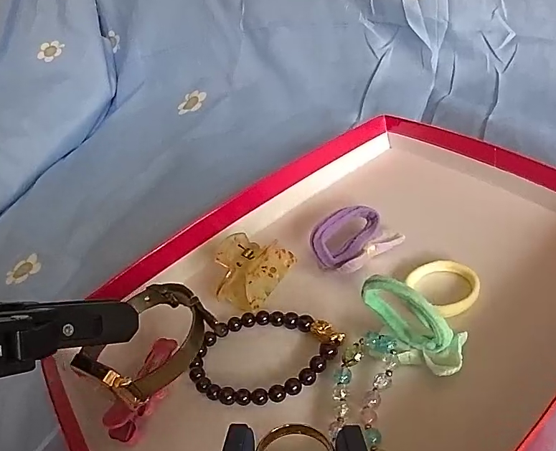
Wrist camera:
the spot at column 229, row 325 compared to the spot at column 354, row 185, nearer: the spot at column 229, row 325
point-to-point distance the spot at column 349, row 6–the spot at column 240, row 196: 31.4 cm
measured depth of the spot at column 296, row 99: 48.9 cm
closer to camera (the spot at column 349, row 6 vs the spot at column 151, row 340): the spot at column 151, row 340
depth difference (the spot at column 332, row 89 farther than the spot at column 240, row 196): 19.1 cm
